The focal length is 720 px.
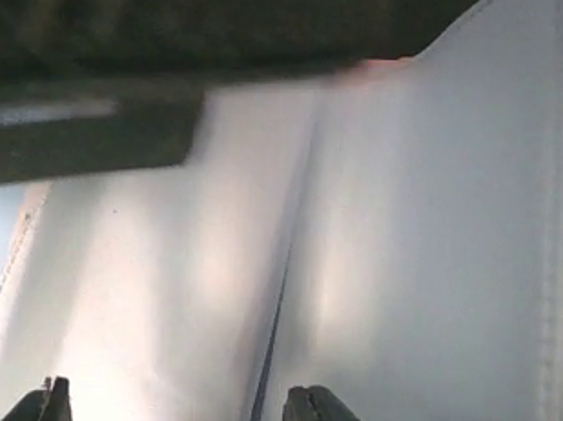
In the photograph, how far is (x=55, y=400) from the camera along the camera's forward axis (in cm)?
8.7

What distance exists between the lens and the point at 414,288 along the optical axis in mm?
118

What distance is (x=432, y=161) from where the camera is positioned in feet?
0.401

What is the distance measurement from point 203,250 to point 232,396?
2.6 cm

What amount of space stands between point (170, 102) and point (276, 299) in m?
0.039

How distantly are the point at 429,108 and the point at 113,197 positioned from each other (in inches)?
2.35

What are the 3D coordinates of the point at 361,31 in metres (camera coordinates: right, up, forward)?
(0.005, 0.011, 0.045)

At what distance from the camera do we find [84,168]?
11.4cm

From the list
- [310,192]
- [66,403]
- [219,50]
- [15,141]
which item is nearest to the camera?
[219,50]

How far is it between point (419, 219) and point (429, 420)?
0.031 meters

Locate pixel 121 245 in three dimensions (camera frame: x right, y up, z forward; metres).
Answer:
(-0.031, -0.007, 0.134)

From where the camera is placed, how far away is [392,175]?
12.7 centimetres

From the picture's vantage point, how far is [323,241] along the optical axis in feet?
0.427

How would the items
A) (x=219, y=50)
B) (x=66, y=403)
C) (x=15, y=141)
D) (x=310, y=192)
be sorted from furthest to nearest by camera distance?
(x=310, y=192) > (x=15, y=141) > (x=66, y=403) > (x=219, y=50)

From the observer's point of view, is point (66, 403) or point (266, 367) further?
point (266, 367)

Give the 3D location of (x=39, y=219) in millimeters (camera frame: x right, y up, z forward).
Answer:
(-49, -2, 140)

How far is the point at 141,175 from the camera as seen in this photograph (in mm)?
136

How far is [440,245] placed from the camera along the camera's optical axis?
118 mm

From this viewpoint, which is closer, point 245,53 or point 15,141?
point 245,53

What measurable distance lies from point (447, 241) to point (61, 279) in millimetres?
71

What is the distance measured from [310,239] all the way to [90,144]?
0.043m

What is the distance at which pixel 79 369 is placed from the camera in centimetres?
13.1

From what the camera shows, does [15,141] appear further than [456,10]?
No
